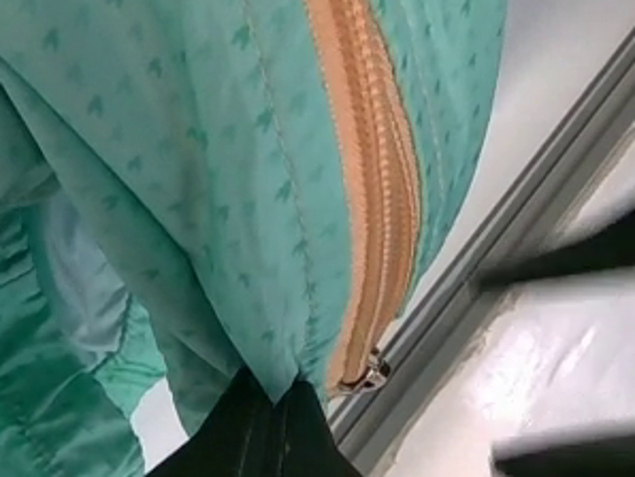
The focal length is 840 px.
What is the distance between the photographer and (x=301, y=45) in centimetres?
11.5

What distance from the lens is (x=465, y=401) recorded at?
0.370m

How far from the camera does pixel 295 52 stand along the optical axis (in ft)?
0.375

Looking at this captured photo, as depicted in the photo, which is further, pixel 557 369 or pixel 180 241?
pixel 557 369

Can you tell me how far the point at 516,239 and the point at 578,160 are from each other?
46 millimetres

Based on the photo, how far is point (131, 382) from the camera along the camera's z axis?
23.1cm

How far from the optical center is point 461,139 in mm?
149

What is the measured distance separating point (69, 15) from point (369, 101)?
0.140 feet

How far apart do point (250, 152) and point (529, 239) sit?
0.270m

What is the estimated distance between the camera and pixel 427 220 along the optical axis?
14.5 centimetres

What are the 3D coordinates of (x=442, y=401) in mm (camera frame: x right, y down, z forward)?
(53, 70, 354)

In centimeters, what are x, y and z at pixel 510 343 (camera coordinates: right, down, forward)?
(8.7, 4.8, 37.7)

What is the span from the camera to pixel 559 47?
0.326 meters

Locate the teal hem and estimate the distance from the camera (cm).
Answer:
[267, 339], 12.2 cm

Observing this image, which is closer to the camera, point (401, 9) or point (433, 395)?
point (401, 9)

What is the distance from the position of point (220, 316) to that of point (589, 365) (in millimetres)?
371

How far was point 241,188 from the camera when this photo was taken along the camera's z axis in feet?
0.373

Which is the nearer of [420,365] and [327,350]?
[327,350]

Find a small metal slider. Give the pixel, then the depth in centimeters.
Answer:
(367, 375), 15.2 centimeters
